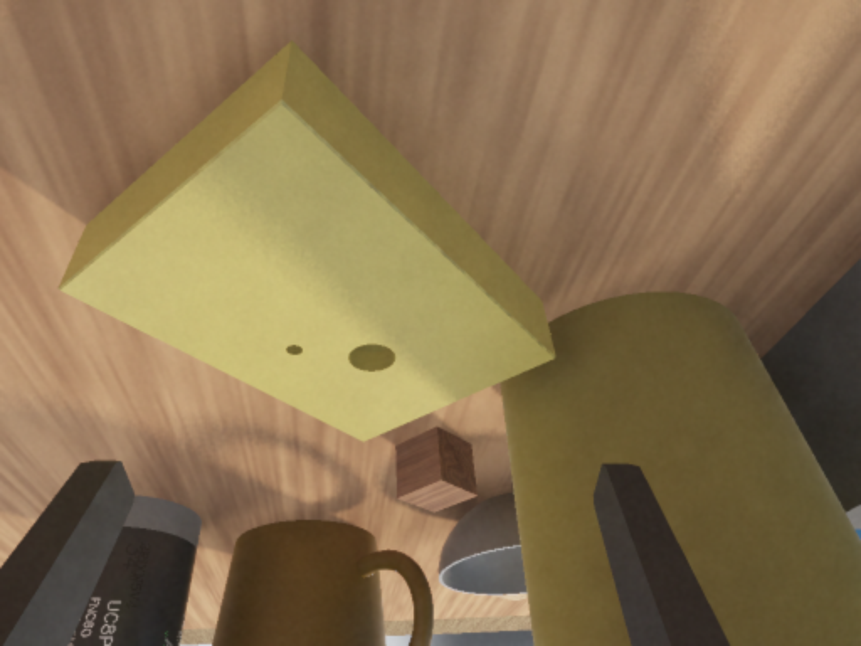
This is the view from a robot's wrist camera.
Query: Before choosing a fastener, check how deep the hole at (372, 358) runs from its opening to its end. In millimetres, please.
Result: 7 mm.
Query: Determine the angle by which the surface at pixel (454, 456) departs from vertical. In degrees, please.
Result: 0°.
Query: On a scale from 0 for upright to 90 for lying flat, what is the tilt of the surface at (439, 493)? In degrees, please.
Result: 90°.
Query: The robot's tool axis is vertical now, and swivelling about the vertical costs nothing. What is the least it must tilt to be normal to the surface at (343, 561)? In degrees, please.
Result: 85°.
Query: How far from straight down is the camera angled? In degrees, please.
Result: 52°.
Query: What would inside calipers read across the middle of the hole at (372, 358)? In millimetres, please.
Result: 13 mm.
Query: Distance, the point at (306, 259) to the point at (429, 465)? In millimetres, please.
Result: 129 mm.
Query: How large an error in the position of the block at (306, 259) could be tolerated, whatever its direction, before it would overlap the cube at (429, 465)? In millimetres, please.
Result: 42 mm.
